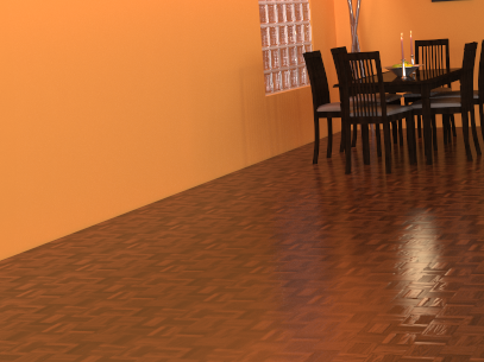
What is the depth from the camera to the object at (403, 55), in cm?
737.8
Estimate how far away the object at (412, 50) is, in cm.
791.9
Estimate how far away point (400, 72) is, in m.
7.625
